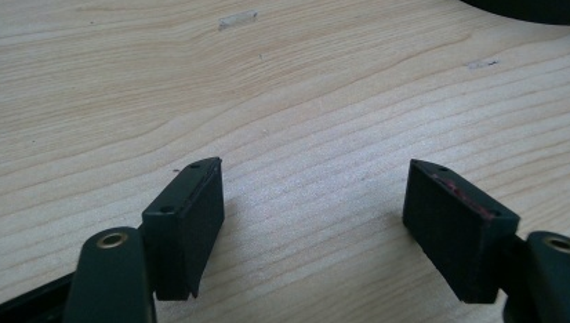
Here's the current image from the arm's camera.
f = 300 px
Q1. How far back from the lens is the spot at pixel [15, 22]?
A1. Close to 0.161 meters.

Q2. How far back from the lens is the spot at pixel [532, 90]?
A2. Close to 0.140 meters.

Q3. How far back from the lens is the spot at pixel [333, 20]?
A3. Close to 0.163 meters.

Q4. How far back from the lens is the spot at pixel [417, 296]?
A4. Close to 0.098 meters.

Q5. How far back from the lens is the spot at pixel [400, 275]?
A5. Close to 0.101 meters.

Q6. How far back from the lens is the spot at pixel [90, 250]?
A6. Close to 0.060 meters.

